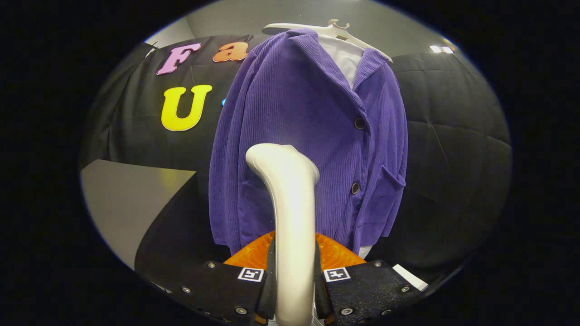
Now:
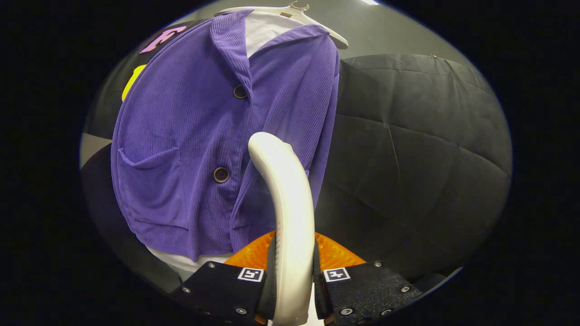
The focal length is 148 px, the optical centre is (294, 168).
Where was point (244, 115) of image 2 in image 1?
[367, 143]
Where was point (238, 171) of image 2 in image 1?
[364, 184]
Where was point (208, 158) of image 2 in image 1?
[347, 176]
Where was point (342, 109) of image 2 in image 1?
hidden
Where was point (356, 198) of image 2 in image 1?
[417, 192]
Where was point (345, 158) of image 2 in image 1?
hidden
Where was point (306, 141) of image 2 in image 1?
[397, 155]
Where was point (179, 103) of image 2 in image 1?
[312, 133]
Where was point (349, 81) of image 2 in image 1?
hidden
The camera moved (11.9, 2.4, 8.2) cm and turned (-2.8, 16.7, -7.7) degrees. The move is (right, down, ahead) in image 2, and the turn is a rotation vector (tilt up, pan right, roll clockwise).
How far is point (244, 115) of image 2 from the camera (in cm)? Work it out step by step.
Same point in image 1: (367, 143)
Lens distortion: too large to triangulate
Depth by eye ≈ 16.5 cm
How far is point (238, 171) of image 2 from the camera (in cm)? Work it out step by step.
Same point in image 1: (364, 184)
Lens distortion: too large to triangulate
Depth by eye ≈ 18.4 cm
